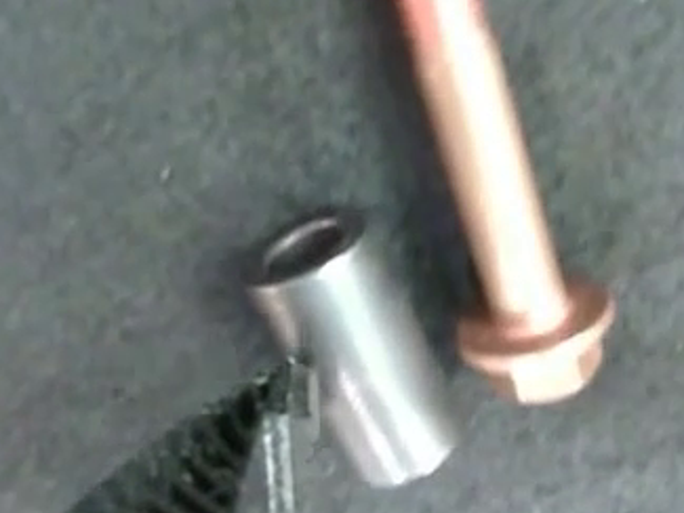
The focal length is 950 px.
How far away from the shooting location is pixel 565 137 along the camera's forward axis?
0.414 ft

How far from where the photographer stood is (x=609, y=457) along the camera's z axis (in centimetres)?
15.0

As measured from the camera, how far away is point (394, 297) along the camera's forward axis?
0.436 ft

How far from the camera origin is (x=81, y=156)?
0.13 m

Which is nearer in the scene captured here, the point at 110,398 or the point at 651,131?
the point at 651,131

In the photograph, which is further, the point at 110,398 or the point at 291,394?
the point at 110,398

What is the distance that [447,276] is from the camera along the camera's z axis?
137 millimetres

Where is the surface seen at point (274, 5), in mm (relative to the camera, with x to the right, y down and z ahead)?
(-9, -32, 121)

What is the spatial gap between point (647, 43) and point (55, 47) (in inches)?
3.00

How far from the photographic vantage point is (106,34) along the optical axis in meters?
0.12

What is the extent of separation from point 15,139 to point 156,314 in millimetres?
32

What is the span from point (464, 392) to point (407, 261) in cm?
2.4

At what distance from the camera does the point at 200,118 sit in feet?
0.42

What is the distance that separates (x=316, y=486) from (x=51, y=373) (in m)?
0.05

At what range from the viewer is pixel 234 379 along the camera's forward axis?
0.490ft

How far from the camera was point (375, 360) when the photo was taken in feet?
0.43

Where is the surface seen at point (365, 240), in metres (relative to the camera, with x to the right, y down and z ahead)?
(0.003, -0.002, 0.130)

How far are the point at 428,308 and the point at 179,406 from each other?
0.143ft

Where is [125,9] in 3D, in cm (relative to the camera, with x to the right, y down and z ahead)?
(-2.8, -3.2, 12.3)
